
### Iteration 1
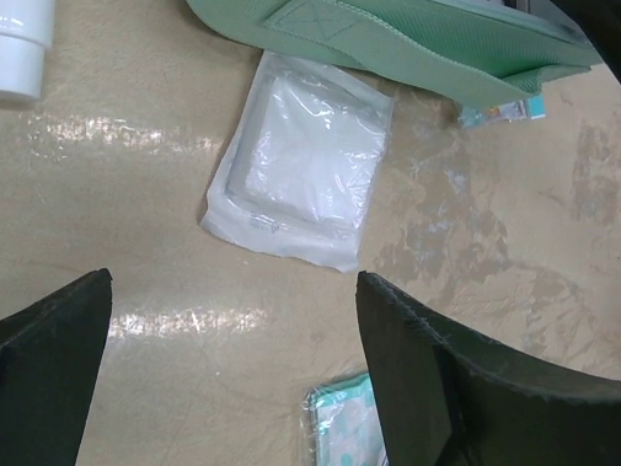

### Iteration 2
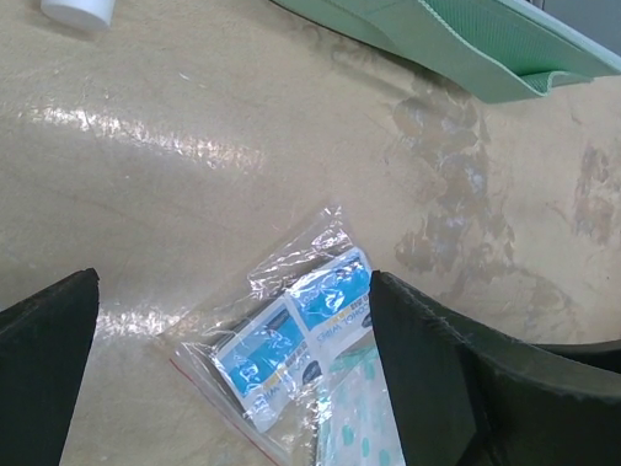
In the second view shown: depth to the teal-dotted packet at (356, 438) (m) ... 0.276
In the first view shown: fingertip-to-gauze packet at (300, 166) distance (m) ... 0.109
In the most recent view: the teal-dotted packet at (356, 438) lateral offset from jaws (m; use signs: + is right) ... 0.065
